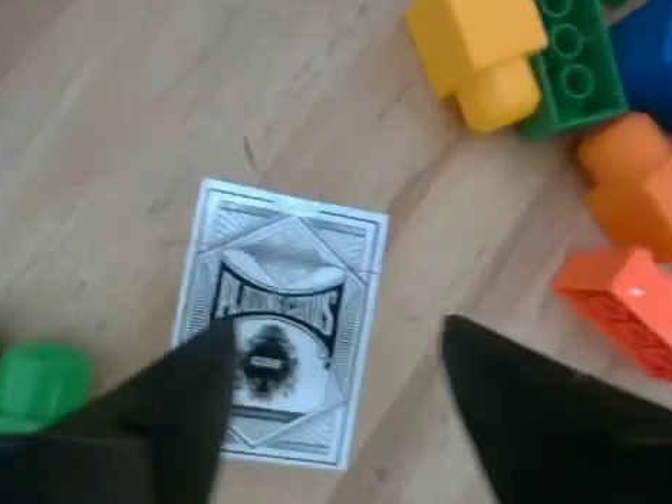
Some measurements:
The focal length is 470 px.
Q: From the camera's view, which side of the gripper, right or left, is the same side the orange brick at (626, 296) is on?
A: Right
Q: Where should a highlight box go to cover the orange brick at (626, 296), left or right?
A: Right
